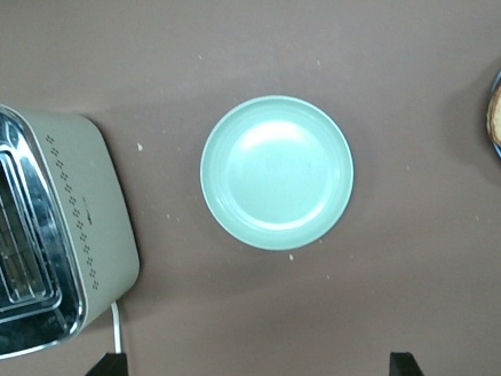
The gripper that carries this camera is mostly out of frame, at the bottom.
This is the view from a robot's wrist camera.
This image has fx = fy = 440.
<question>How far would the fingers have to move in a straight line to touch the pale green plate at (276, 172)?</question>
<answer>The gap from the gripper tips to the pale green plate is around 17 inches.</answer>
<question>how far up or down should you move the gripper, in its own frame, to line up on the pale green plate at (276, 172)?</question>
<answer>The gripper's vertical error to the pale green plate at (276, 172), expressed in its own frame, is 2 inches up.</answer>
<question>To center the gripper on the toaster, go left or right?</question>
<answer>With respect to the fingers, the toaster is located on the left.</answer>
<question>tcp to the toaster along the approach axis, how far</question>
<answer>For the fingertips to be even with the toaster, the arm must advance 11 inches.</answer>
